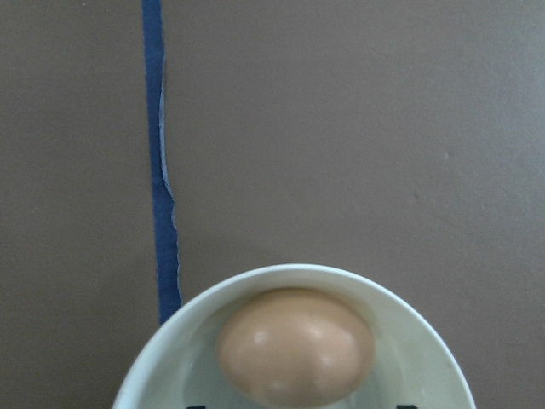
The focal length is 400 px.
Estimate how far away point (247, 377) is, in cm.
14.9
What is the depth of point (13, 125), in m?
0.183
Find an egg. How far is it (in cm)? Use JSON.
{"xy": [295, 348], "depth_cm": 14.7}
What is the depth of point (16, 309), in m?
0.168
